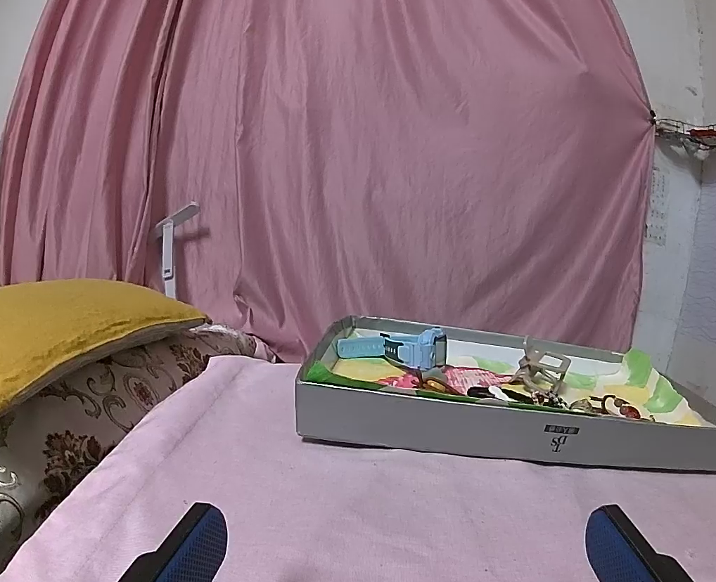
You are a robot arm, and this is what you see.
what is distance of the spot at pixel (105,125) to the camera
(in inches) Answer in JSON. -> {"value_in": 49.8}
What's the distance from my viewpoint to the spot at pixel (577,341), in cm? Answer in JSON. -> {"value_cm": 125.5}
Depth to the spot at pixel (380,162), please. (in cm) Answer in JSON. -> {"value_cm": 128.9}
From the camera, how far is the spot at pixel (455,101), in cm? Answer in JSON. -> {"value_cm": 122.4}
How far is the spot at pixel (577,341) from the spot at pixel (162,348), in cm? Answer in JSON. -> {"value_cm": 118.2}
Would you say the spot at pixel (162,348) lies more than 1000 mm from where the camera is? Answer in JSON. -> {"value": false}
